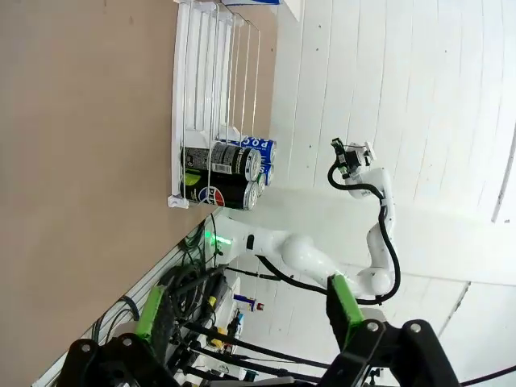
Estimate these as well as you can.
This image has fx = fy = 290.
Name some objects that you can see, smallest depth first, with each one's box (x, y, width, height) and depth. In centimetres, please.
1. black soda can: [185, 143, 76, 38]; 47.4 cm
2. black soda can: [183, 169, 75, 41]; 49.3 cm
3. white wire rack: [168, 0, 92, 208]; 56.1 cm
4. blue soda can: [228, 136, 48, 28]; 61.2 cm

